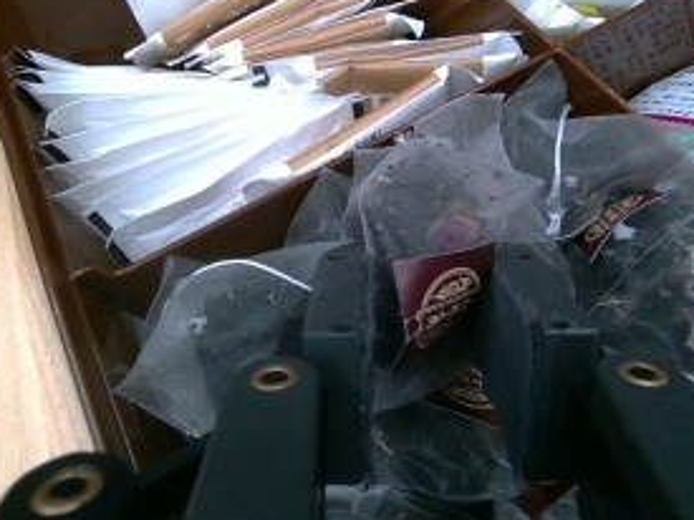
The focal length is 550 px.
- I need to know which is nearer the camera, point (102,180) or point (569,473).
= point (569,473)
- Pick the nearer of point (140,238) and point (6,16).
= point (140,238)
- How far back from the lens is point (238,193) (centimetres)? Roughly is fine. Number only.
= 13
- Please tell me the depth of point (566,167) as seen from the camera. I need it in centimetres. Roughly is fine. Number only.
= 11
